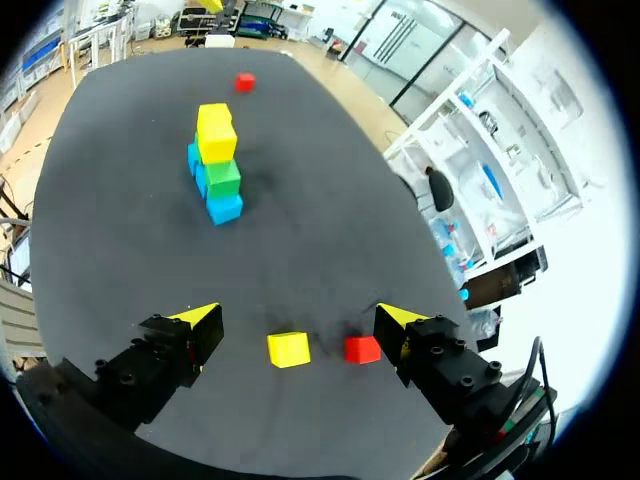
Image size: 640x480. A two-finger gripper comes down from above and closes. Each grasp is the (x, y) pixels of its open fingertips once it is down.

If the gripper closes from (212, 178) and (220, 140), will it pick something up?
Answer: No

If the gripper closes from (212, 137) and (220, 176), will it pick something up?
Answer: No

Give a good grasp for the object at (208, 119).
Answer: [[189, 160], [239, 150]]

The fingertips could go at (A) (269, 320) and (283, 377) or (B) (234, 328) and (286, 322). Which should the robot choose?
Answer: A

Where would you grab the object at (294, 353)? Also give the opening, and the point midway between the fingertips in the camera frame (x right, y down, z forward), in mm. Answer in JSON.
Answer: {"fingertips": [[259, 352], [308, 342]], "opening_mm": 53, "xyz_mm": [-22, 114, 188]}

